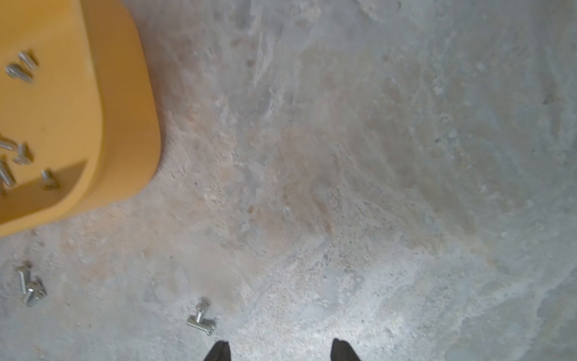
Camera-to-pixel 229,212 range?
[A] 11.1 centimeters
[B] 18.9 centimeters
Answer: B
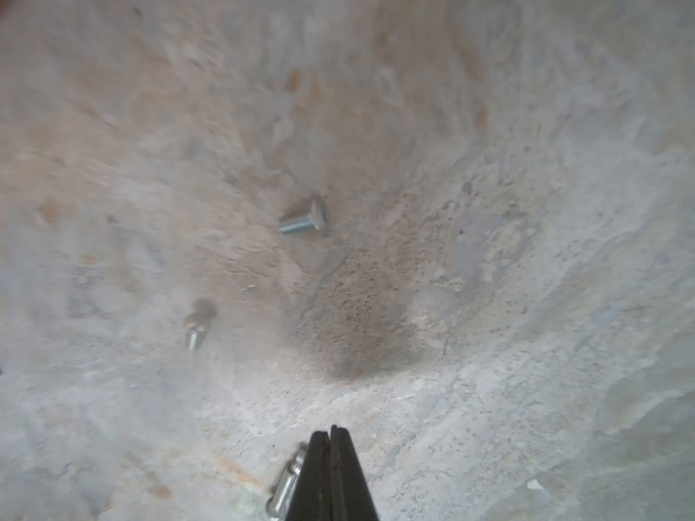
Camera-to-pixel 11,87 range?
[A] 5.2 centimeters
[B] 8.6 centimeters
Answer: B
